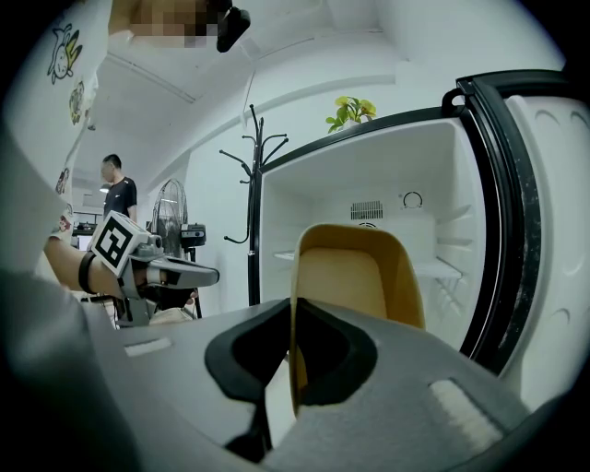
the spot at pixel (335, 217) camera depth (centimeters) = 41.2
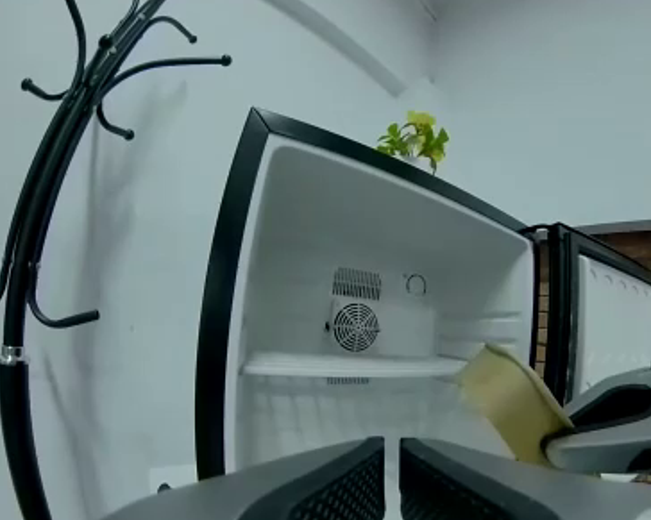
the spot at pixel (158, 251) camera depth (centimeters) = 58.0
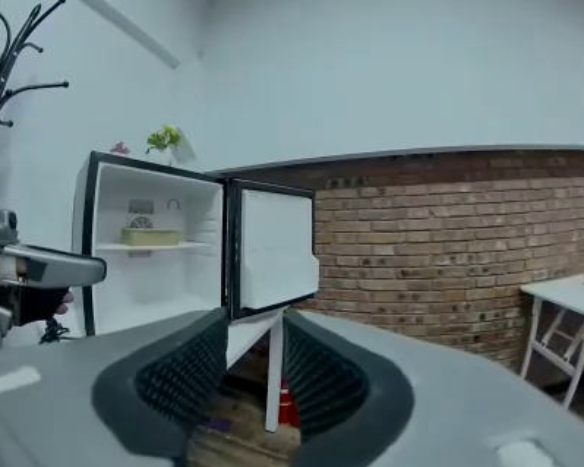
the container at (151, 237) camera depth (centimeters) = 51.9
